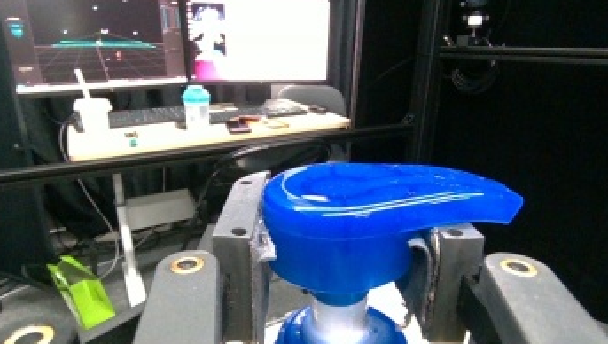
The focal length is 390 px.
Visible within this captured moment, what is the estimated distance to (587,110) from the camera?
104.6 cm

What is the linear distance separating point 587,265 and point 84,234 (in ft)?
6.86

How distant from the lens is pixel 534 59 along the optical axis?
1.09m

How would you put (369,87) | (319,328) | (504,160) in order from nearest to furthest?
(319,328) → (504,160) → (369,87)

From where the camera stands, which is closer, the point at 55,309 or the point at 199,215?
the point at 199,215

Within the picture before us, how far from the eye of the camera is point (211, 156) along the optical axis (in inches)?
44.41

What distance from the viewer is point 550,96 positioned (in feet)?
3.69

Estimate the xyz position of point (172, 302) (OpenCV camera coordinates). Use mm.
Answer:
(-21, 21, 61)

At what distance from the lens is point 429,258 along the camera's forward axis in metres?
0.08

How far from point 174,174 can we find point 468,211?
6.701ft

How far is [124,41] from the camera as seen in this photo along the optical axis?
1408 mm

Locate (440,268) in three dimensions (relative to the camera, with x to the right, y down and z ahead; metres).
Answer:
(0.029, 0.020, 0.080)

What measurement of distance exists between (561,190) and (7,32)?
5.778ft

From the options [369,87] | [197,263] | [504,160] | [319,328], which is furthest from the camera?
[369,87]

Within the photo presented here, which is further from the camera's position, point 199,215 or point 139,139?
point 199,215

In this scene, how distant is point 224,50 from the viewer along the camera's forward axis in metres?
1.58

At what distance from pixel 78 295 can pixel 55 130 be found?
875 millimetres

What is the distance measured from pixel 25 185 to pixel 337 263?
1054mm

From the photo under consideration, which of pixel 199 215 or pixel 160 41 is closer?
pixel 199 215

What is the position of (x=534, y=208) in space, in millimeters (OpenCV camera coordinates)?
(726, 116, 1219)

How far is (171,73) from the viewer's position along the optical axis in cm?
153.3

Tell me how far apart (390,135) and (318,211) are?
1.39m

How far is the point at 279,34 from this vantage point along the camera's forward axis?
5.332ft
